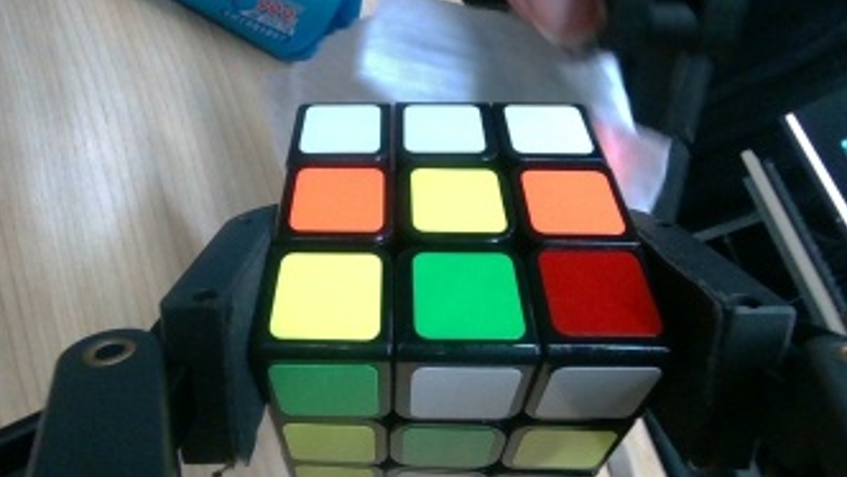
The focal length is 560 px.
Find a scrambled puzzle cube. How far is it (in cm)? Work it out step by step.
Pixel: (460, 353)
Endpoints: (261, 306), (651, 306)
Span in the image = 651 − 261 = 390 px
Actual span ≈ 5.6 cm
Distance from the camera = focal length × actual span / span in the image = 560 × 5.6 / 390 = 8.0 cm
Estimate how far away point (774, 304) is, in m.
0.068
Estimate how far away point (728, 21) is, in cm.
9.1
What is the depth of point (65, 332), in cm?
16.2
